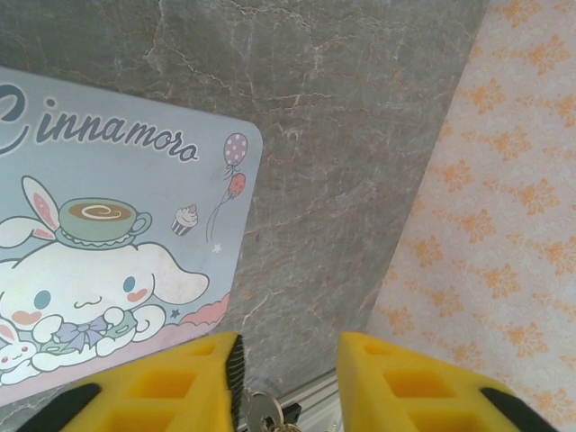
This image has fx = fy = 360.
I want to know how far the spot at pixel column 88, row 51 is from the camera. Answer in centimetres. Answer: 18.5 centimetres
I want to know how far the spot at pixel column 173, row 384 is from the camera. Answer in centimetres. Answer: 7.2 centimetres
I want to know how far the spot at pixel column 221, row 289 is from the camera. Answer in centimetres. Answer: 21.2 centimetres
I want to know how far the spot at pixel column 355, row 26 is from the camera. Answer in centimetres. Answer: 33.5 centimetres
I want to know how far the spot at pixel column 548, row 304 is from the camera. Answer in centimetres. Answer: 52.6 centimetres
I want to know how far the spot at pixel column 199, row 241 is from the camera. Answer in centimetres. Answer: 18.6 centimetres
